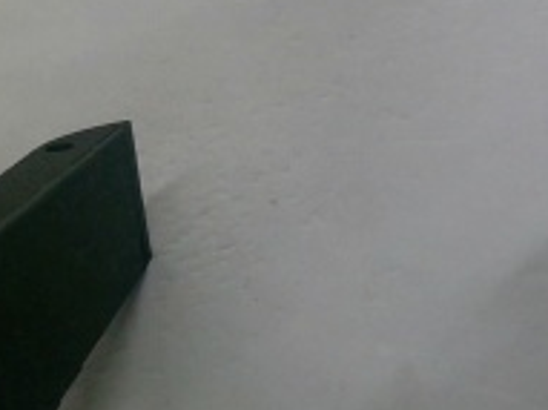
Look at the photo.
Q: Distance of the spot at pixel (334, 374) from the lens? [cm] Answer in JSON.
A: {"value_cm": 9.2}
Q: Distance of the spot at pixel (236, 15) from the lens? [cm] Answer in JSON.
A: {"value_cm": 11.8}
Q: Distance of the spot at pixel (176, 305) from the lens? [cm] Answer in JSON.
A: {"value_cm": 9.9}
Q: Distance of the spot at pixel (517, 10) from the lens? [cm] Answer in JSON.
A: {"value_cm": 11.2}
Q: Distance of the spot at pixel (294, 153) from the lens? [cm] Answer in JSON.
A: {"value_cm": 10.6}
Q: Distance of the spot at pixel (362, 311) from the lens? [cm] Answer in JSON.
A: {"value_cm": 9.5}
